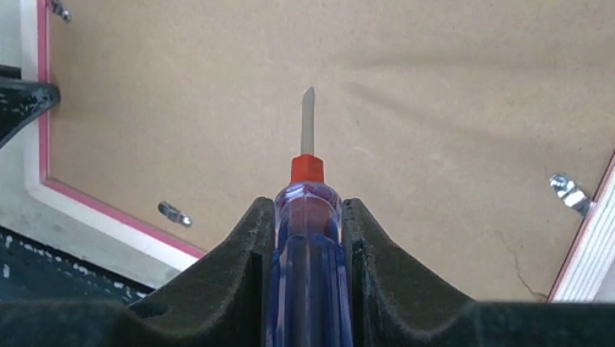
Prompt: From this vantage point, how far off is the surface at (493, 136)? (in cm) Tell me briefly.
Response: The estimated depth of the surface at (493, 136) from the camera is 22.6 cm.

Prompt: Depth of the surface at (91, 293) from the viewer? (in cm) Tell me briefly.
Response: The camera is separated from the surface at (91, 293) by 39.2 cm.

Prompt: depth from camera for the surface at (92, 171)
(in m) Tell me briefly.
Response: The range from the camera to the surface at (92, 171) is 0.339 m.

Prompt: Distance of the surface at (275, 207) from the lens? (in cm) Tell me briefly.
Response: From the lens, the surface at (275, 207) is about 13.5 cm away.

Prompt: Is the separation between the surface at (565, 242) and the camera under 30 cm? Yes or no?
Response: yes

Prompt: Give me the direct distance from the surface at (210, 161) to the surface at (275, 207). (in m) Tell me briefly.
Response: distance from the surface at (210, 161) to the surface at (275, 207) is roughly 0.165 m

